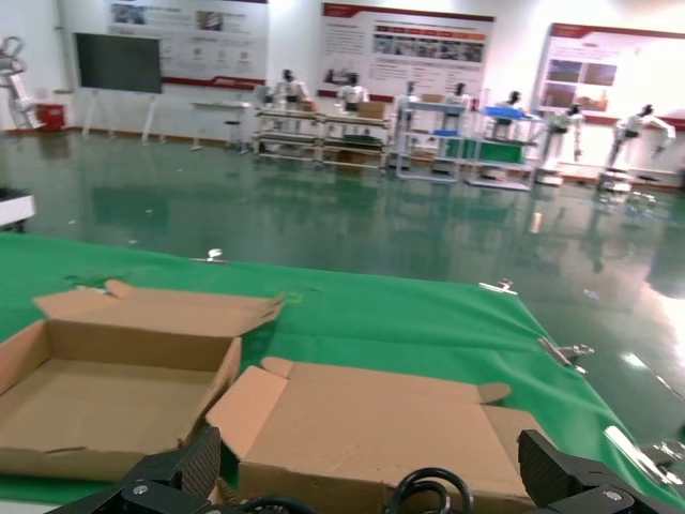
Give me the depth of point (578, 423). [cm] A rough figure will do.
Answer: About 48 cm
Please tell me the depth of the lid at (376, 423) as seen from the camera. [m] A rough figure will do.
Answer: About 0.42 m
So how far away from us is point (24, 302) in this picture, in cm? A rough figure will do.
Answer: About 65 cm
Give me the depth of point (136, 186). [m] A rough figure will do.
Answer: About 4.50 m
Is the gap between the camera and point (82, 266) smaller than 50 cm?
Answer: No
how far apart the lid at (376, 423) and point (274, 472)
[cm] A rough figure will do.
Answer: About 13 cm
